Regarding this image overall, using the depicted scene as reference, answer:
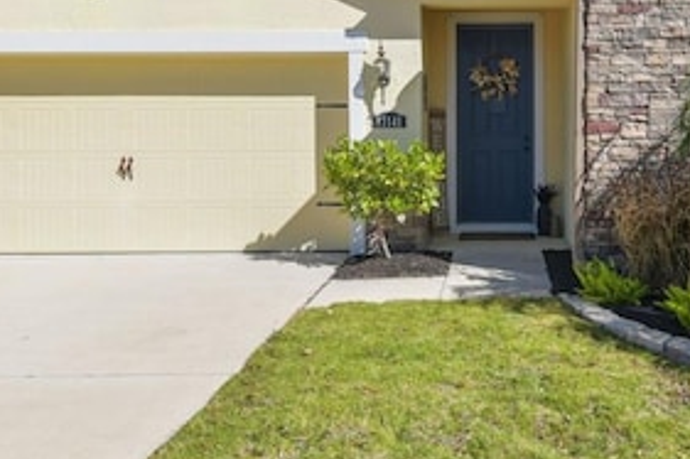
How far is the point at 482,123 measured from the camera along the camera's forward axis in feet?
32.5

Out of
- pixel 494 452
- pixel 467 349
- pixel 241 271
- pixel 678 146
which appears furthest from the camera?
pixel 241 271

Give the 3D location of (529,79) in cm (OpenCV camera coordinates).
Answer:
(238, -193, 966)

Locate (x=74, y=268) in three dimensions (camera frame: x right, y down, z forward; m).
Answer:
(-2.86, 0.38, 9.21)

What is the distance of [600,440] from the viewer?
3916 mm

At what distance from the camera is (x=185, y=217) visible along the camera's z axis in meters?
9.80

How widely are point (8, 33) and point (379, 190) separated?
15.9 feet

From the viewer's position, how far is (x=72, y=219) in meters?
10.0

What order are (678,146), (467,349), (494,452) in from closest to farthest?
1. (494,452)
2. (467,349)
3. (678,146)

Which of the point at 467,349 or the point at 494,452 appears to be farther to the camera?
the point at 467,349

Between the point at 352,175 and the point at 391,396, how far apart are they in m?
3.89

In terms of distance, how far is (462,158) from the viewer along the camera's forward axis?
10021mm

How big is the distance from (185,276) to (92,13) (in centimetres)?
340

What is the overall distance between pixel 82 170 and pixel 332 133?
9.85 ft

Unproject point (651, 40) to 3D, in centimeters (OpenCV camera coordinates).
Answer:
(299, -184, 707)

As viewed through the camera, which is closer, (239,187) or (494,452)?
(494,452)

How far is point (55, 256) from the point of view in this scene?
9982 millimetres

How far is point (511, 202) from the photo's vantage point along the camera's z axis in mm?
9965

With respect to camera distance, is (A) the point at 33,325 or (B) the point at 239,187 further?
(B) the point at 239,187

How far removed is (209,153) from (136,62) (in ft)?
4.56

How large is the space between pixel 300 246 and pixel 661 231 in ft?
15.1

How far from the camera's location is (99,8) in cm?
946

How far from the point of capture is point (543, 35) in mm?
9528
